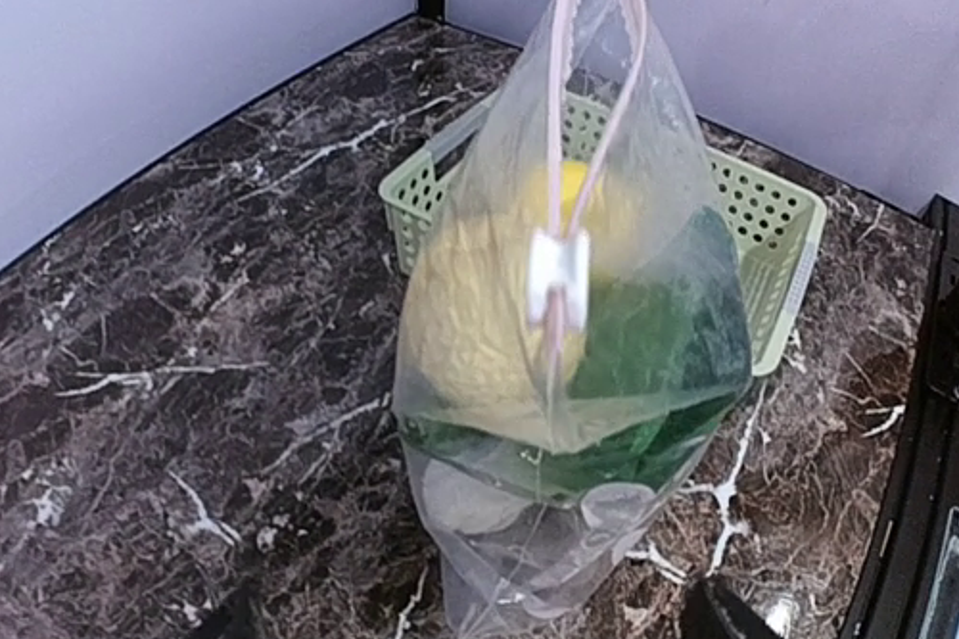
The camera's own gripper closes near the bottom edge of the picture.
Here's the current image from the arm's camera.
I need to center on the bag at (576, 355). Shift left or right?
right
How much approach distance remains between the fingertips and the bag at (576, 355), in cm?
10.6 cm
